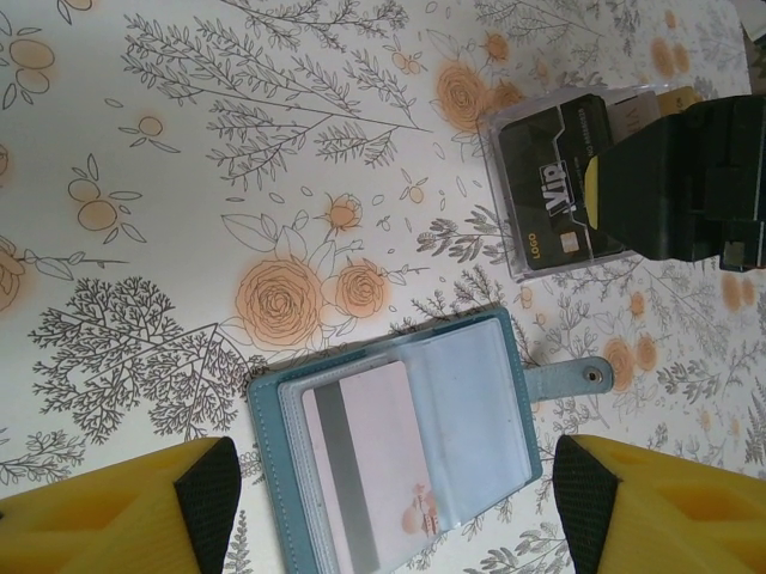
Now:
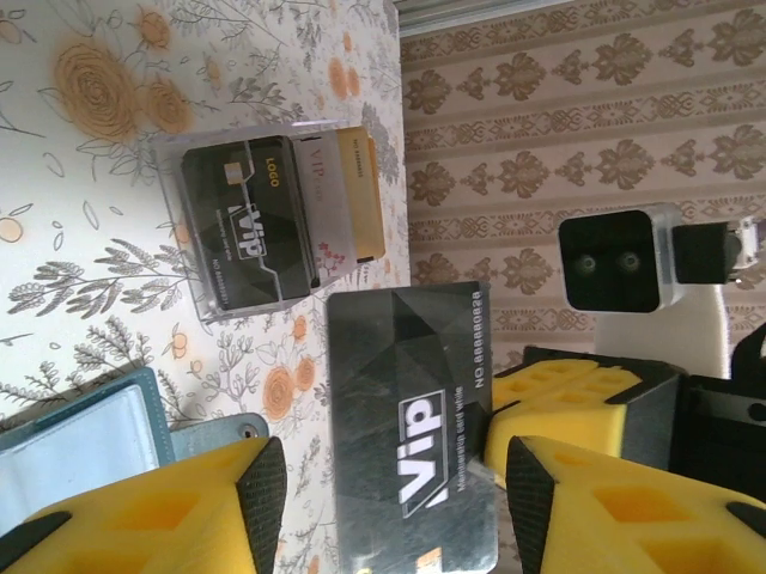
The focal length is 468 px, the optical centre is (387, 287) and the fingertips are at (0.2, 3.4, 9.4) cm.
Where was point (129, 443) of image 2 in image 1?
[493, 364]
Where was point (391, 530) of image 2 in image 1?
out of view
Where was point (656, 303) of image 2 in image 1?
out of view
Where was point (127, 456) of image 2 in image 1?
[492, 373]
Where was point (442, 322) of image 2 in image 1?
out of view
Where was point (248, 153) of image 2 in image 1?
[559, 114]
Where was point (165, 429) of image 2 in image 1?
[519, 364]
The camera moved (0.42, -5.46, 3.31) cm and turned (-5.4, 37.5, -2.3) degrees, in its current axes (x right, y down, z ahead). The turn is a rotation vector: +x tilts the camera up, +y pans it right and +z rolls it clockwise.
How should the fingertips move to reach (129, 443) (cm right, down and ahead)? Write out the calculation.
Match in image 1: (493, 364)
Lens distortion: small
Corrected for the turn = (493, 364) rotated by (5.4, -37.5, 2.3) degrees = (169, 319)
Shift in y = 319 - 443 = -124 px
Pixels from centre = 319 - 287 = 32 px
Depth = (focal length · move down - pixels from centre · move ahead) / shift = (468 · (-5.46) - 32 · 3.31) / (-124) = (-2555.28 - 105.92) / (-124) = -2661.2 / (-124) = 21.5 cm
Right of the camera ≈ -12.0 cm
Down from the camera ≈ 7.2 cm
From the fingertips = (right, down, depth) - fingertips = (-12.0, 7.2, 21.5) - (0.2, 3.4, 9.4) = (-12.2, 3.8, 12.1) cm
Between the fingers? no
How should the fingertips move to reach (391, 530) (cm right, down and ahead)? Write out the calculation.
Match in image 1: out of view, so can't triangulate
Depth ≈ 11.4 cm
Right of the camera = (x - centre x) · depth / focal length = (391 - 387) · 11.4 / 468 = 0.1 cm
Down from the camera = (y - centre y) · depth / focal length = (530 - 287) · 11.4 / 468 = 5.9 cm
From the fingertips = (right, down, depth) - fingertips = (0.1, 5.9, 11.4) - (0.2, 3.4, 9.4) = (-0.1, 2.5, 2.0) cm
Between the fingers? no
